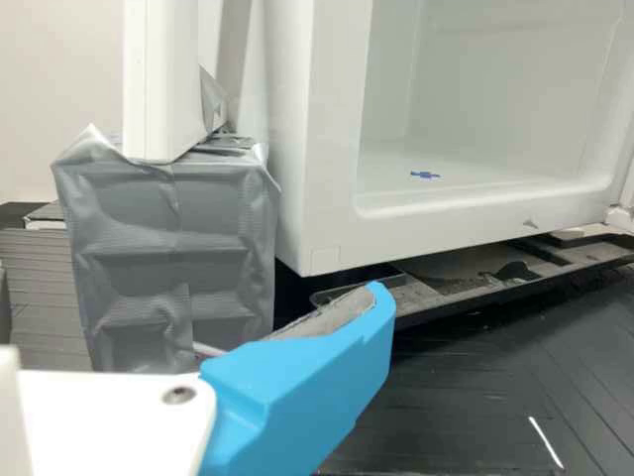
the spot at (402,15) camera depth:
541 mm
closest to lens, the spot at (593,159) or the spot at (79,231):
the spot at (79,231)
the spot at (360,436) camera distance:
190 mm
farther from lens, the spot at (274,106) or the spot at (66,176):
the spot at (274,106)
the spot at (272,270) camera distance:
212 mm
